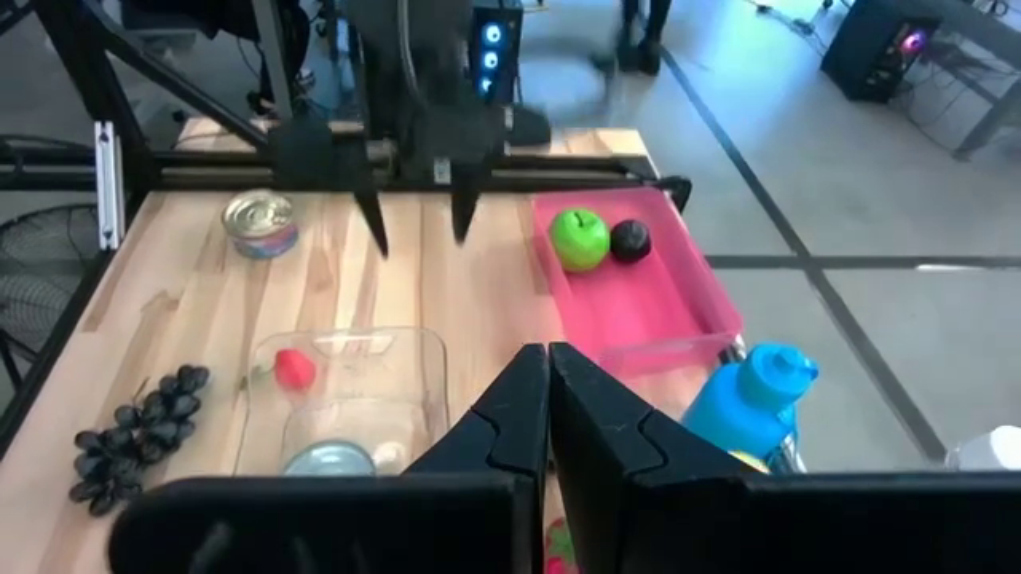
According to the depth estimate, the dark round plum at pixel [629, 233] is 682 mm from the camera.
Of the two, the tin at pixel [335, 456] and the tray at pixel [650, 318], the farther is the tray.
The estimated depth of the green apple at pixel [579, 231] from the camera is 643 mm.
